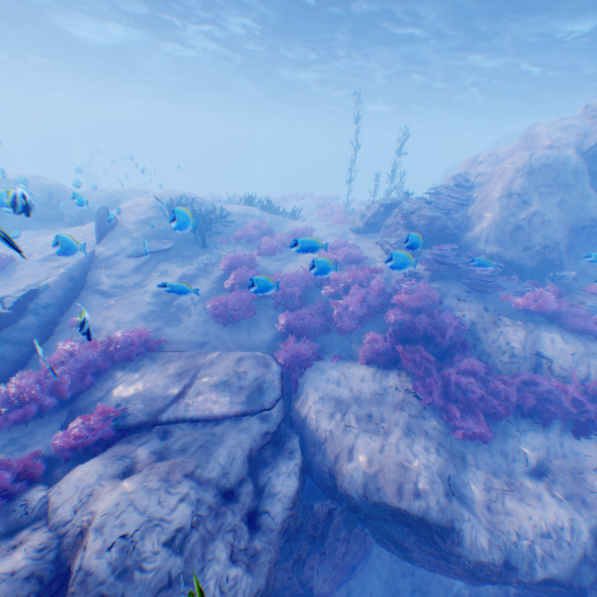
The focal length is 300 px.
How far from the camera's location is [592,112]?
1370cm

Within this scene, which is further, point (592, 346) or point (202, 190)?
point (202, 190)

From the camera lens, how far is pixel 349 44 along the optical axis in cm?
1980

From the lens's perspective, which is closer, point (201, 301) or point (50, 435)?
point (50, 435)

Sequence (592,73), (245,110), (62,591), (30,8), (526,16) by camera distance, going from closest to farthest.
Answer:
(62,591) → (526,16) → (30,8) → (592,73) → (245,110)

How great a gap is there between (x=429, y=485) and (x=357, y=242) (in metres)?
11.3

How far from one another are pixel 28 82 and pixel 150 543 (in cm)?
6253

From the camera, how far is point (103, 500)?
4305 mm

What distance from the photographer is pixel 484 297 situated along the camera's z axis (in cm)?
1002

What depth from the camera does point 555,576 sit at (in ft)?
17.6

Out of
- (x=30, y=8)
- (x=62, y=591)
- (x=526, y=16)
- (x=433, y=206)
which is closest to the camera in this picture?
(x=62, y=591)

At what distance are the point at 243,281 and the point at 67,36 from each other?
28.8 meters

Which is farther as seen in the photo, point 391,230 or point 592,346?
point 391,230

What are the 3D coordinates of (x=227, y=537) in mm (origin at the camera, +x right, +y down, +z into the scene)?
(-1124, 3770, 4703)

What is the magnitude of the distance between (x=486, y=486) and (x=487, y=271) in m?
6.01

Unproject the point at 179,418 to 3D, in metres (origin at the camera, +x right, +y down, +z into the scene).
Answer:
(-2.21, 2.23, 5.55)

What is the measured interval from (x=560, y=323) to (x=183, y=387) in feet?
34.6

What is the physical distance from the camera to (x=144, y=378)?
6645 millimetres

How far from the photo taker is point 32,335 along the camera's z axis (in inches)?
290

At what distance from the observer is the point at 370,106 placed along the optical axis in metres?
37.0

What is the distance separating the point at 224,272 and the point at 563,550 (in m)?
10.9

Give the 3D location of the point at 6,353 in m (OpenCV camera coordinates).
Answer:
(-6.56, 1.22, 6.69)

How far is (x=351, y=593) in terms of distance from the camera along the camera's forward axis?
32.2 ft
